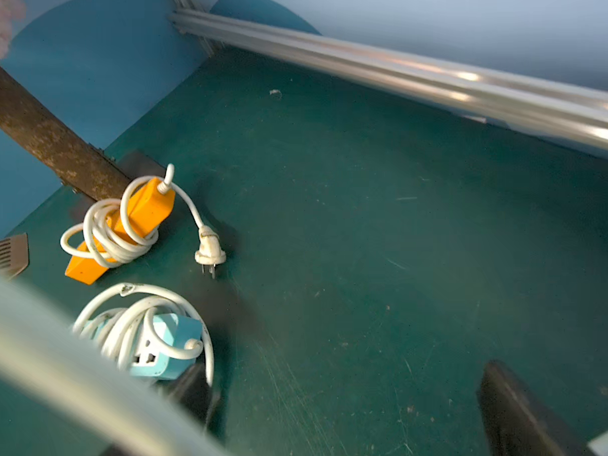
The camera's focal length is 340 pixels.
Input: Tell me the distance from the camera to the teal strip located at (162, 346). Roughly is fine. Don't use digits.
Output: thirty-two centimetres
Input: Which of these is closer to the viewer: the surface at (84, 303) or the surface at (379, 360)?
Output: the surface at (379, 360)
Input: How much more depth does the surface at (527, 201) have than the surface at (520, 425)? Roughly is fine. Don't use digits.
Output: twenty-five centimetres
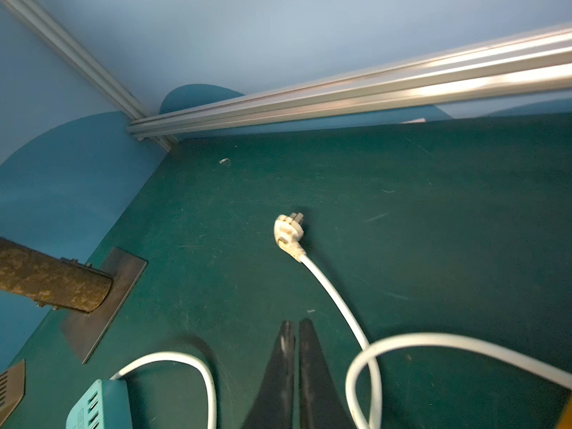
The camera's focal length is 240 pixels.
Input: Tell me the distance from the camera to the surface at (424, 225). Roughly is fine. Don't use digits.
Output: twenty-three centimetres
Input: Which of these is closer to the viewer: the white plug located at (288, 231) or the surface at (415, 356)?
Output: the surface at (415, 356)
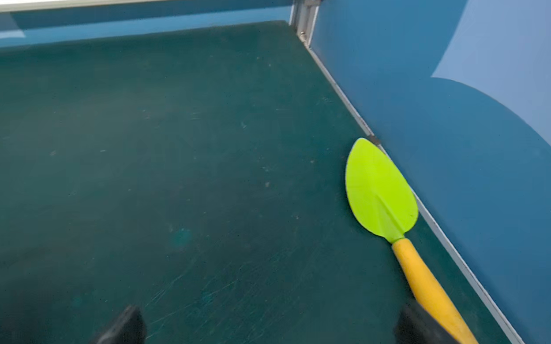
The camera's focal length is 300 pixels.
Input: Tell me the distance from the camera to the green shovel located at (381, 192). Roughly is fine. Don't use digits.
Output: thirty-two centimetres
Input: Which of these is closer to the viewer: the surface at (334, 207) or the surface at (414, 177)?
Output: the surface at (334, 207)
